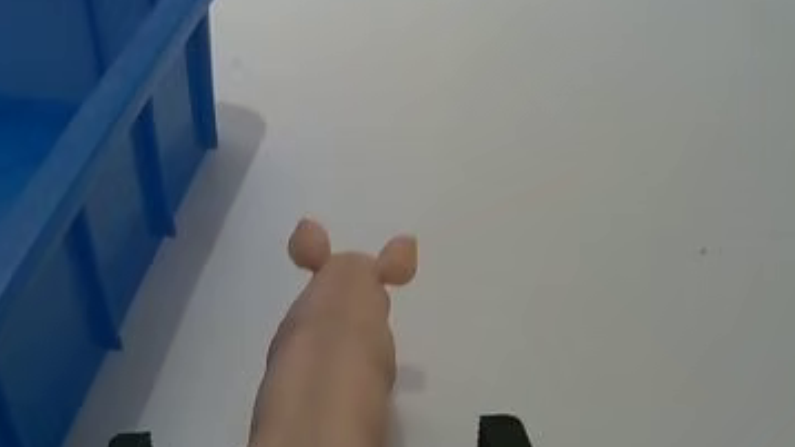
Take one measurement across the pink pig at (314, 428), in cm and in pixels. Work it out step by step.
Physical size ~ 2.9 cm
Endpoints: (251, 422), (393, 436)
Apparent size = sqrt((393 - 251)**2 + (436 - 422)**2) = 143 px
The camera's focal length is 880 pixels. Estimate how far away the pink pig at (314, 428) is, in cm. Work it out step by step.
Distance from the camera = focal length * physical size / apparent size = 880 * 2.9 / 143 = 17.8 cm
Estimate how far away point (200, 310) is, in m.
0.260
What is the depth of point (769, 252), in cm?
27.4
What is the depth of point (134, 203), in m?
0.247
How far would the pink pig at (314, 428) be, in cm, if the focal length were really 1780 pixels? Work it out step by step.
Distance from the camera = focal length * physical size / apparent size = 1780 * 2.9 / 143 = 36.1 cm
